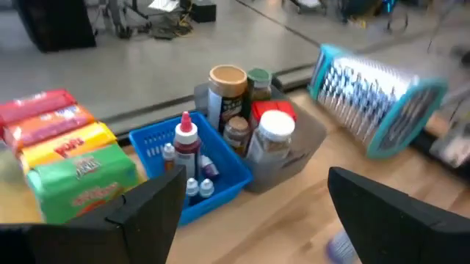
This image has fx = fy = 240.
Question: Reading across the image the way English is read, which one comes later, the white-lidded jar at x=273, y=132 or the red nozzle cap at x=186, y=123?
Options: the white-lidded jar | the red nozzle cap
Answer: the white-lidded jar

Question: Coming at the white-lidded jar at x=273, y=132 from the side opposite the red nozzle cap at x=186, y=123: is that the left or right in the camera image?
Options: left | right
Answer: right

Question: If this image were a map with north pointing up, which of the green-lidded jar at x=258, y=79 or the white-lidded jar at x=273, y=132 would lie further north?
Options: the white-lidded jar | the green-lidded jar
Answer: the green-lidded jar

